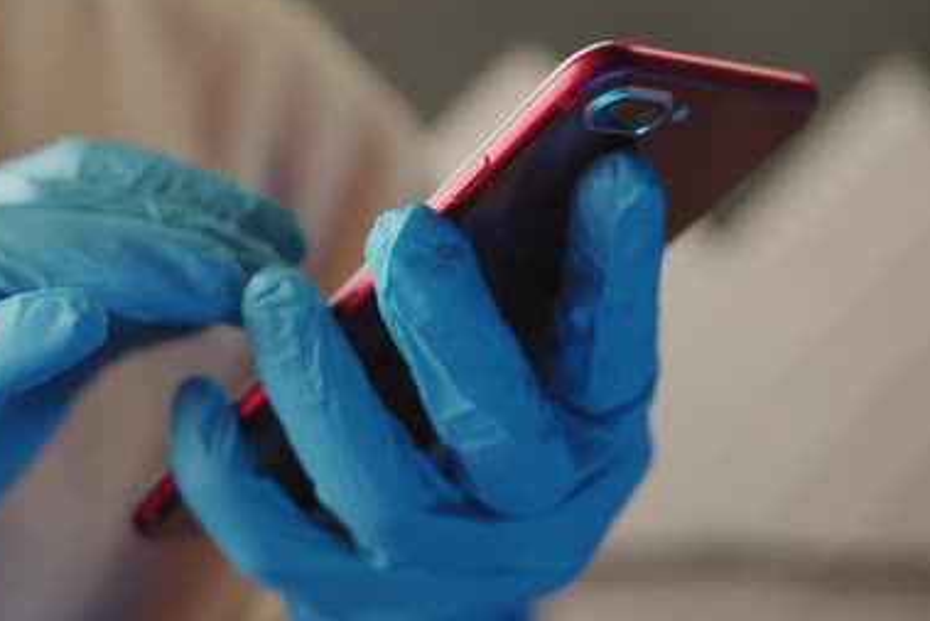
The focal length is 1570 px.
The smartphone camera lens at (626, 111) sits 303 mm from the camera.
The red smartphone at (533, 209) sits 331 mm from the camera.
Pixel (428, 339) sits 317 mm from the camera.
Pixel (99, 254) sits 330 mm from the camera.
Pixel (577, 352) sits 351 mm from the camera.
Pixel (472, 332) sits 320 mm from the camera.
